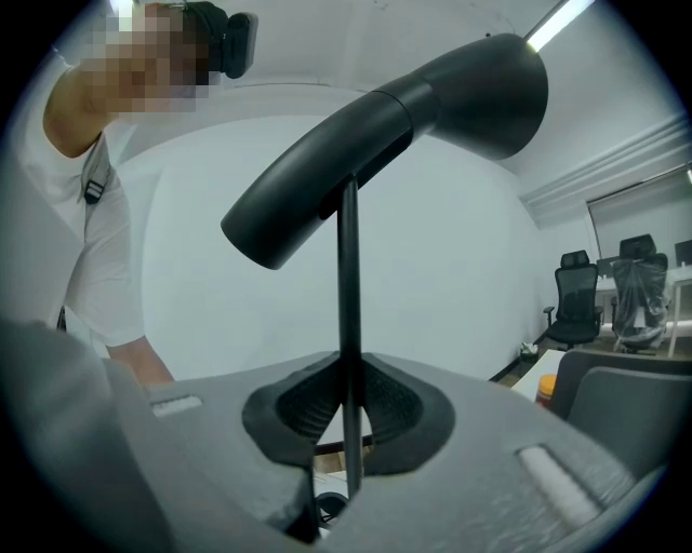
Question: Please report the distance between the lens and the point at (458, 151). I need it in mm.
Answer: 1374

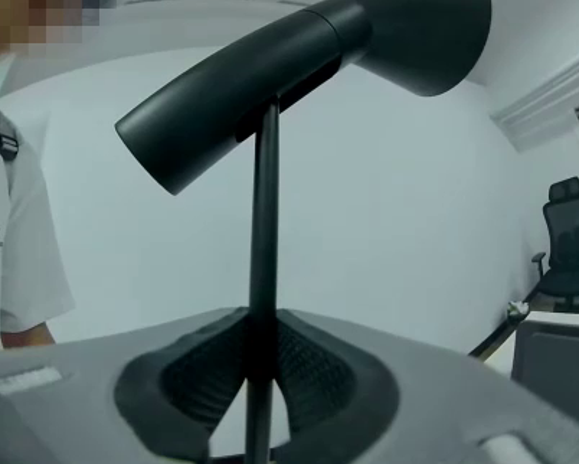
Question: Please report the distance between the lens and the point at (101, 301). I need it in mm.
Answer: 791

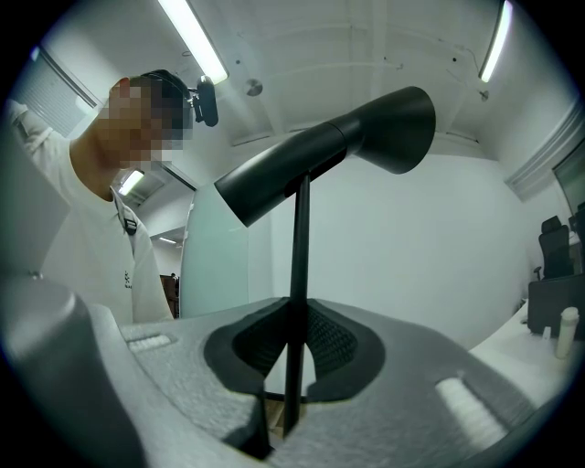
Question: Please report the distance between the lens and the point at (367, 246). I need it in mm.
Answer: 1144

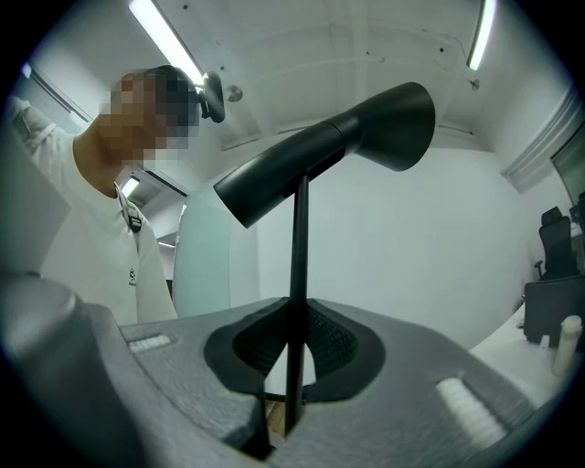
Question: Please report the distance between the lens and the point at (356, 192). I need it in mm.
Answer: 1118

